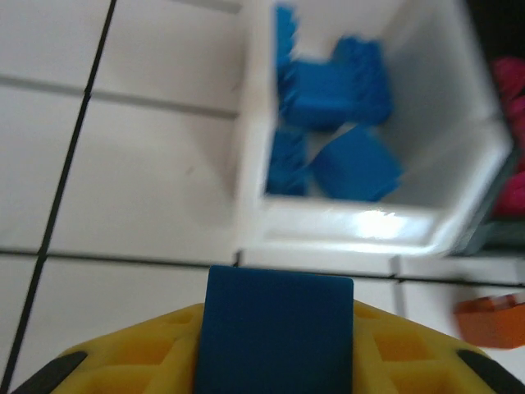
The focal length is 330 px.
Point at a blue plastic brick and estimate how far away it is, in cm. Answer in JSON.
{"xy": [276, 334], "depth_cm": 6.4}
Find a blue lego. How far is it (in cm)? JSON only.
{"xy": [287, 170], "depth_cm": 18.3}
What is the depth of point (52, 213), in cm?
17.0
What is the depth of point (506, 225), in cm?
17.2
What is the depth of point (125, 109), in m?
0.200
